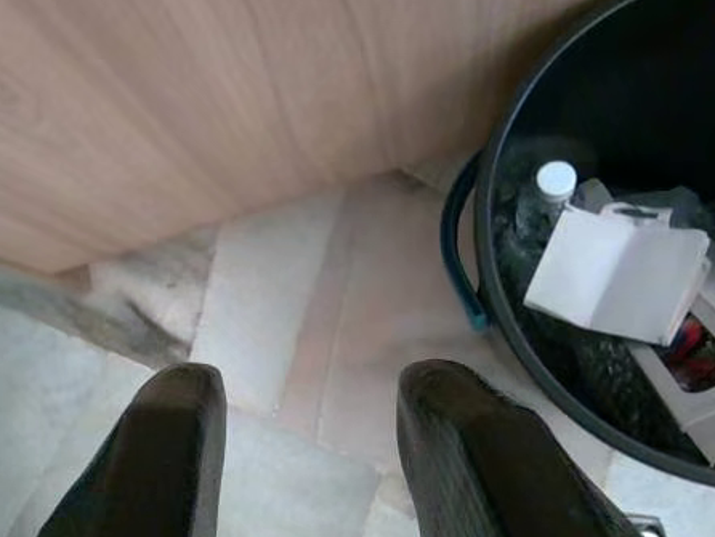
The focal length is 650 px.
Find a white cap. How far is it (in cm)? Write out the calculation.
Location: (557, 177)
Endpoints: (556, 161), (556, 202)
Apparent size = 202 - 161 = 41 px
Real size ≈ 3.2 cm
Depth = focal length × real size / apparent size = 650 × 3.2 / 41 = 50.7 cm
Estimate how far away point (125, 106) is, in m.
0.376
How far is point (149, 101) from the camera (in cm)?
37.6
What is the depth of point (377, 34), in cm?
36.7
